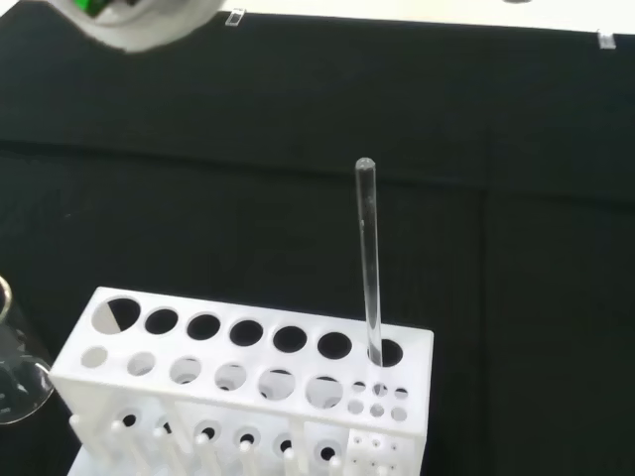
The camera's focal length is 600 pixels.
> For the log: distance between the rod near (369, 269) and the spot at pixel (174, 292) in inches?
~10.7in
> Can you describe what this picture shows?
A white test tube rack with a clear rod standing in one of its holes sits in front of a black cloth, with part of a clear glass vessel at the left edge and a blurry white object at the top.
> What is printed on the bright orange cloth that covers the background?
The cloth in the background is black, not orange, and no print can be seen on it.
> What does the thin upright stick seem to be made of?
Clear glass
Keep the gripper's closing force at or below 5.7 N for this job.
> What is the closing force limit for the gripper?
5.7 N
